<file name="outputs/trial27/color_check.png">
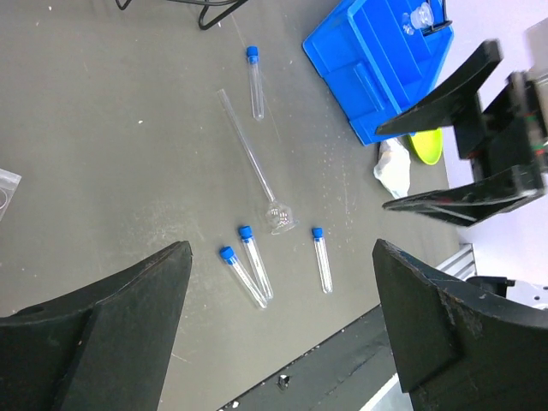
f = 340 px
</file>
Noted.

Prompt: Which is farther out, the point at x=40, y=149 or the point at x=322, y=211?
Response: Given the point at x=40, y=149 and the point at x=322, y=211, the farther one from the lens is the point at x=322, y=211.

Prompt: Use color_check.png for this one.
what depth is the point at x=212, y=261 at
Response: The distance between the lens and the point at x=212, y=261 is 0.338 m.

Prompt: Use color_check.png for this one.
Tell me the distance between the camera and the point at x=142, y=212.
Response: The point at x=142, y=212 sits 0.296 m from the camera.

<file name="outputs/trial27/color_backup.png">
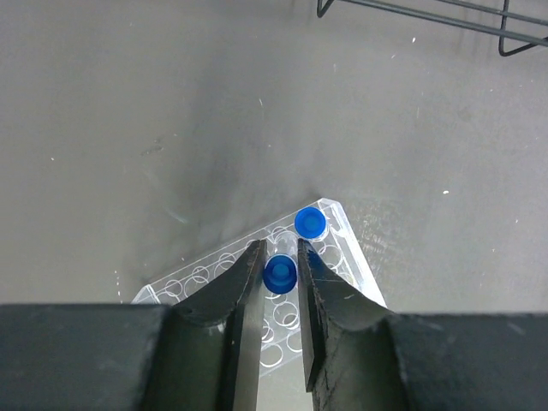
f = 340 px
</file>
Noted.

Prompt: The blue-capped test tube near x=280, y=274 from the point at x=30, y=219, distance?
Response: The blue-capped test tube near x=280, y=274 and the point at x=30, y=219 sit about 0.167 m from each other.

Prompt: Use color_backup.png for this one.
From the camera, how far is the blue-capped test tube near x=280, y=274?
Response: The range from the camera to the blue-capped test tube near x=280, y=274 is 0.134 m.

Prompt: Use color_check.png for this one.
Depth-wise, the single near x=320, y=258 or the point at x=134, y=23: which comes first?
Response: Between the point at x=134, y=23 and the single near x=320, y=258, the nearer to the camera turns out to be the point at x=134, y=23.

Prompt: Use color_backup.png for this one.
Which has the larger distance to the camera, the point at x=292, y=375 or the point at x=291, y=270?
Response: Comparing how far the point at x=292, y=375 and the point at x=291, y=270 are from the camera, the farther is the point at x=292, y=375.

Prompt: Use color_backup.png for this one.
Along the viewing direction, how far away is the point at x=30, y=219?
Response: Seen from the camera, the point at x=30, y=219 lies at a depth of 0.201 m.

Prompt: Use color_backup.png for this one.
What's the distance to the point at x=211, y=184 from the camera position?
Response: The distance from the camera to the point at x=211, y=184 comes out to 0.214 m.

